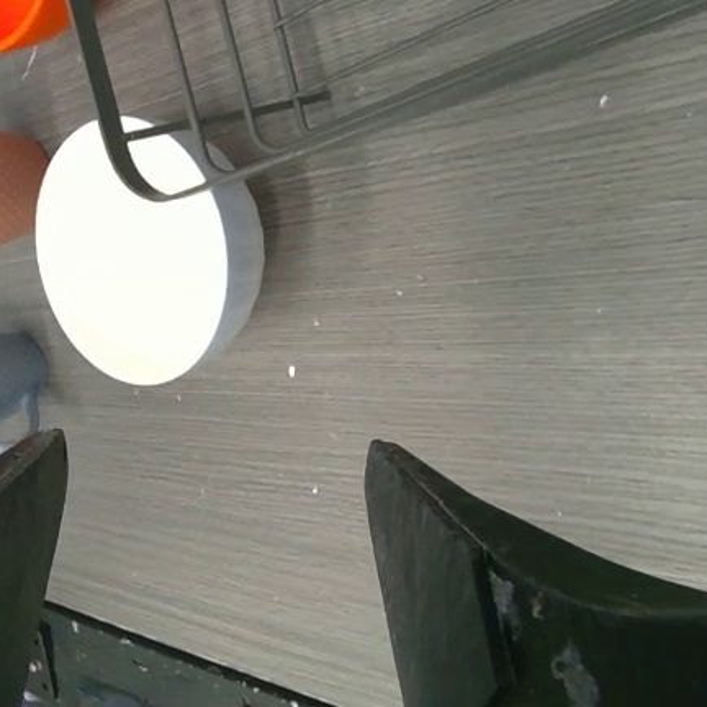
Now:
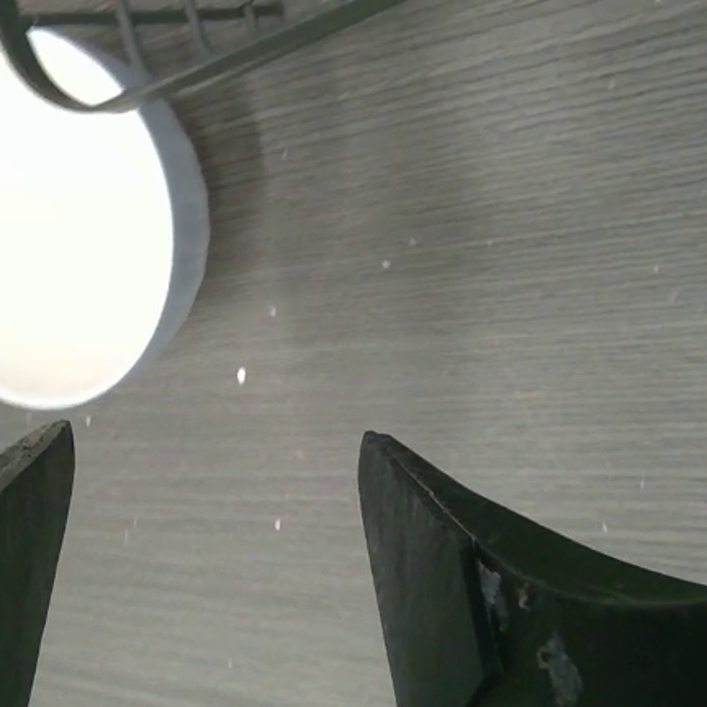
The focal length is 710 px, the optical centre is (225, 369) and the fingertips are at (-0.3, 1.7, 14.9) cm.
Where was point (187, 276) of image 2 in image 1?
[241, 297]
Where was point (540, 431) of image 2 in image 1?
[512, 432]
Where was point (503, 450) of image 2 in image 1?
[483, 445]
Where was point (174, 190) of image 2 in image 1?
[230, 238]
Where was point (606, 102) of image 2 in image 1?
[563, 180]
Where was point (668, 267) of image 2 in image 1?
[608, 310]
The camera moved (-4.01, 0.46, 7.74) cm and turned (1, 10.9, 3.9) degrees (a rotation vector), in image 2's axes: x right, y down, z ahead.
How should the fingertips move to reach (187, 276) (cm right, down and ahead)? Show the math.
Match in image 1: (241, 297)
Lens distortion: small
With the camera's turn undone = (241, 297) rotated by (-1, -10.9, -3.9) degrees = (100, 312)
Shift in x = 100 − 187 = -87 px
Pixels from centre = 100 − 225 = -125 px
Depth = (focal length × move right − pixels from centre × move ahead) / shift = (710 × (-4.01) − (-125) × 7.74) / (-87) = (-2847.1 − (-967.5)) / (-87) = -1879.6 / (-87) = 21.6 cm
Right of the camera = (x − centre x) × depth / focal length = (187 − 225) × 21.6 / 710 = -1.2 cm
Down from the camera = (y − centre y) × depth / focal length = (276 − 369) × 21.6 / 710 = -2.8 cm
From the fingertips = (right, down, depth) − fingertips = (-1.2, -2.8, 21.6) − (-0.3, 1.7, 14.9) = (-0.9, -4.5, 6.7) cm
Would the fingertips close on that exact spot? no
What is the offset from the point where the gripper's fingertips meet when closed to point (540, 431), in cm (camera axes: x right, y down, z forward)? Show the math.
Match in image 1: (512, 432)
Lens distortion: small
With the camera's turn undone = (512, 432) rotated by (-1, -10.9, -3.9) degrees = (369, 427)
Shift in x = 369 − 540 = -171 px
Pixels from centre = 369 − 225 = 144 px
Depth = (focal length × move right − pixels from centre × move ahead) / shift = (710 × (-4.01) − 144 × 7.74) / (-171) = (-2847.1 − 1114.56) / (-171) = -3961.66 / (-171) = 23.2 cm
Right of the camera = (x − centre x) × depth / focal length = (540 − 225) × 23.2 / 710 = 10.3 cm
Down from the camera = (y − centre y) × depth / focal length = (431 − 369) × 23.2 / 710 = 2.0 cm
From the fingertips = (right, down, depth) − fingertips = (10.3, 2.0, 23.2) − (-0.3, 1.7, 14.9) = (10.6, 0.3, 8.3) cm
Would the fingertips close on that exact spot? no
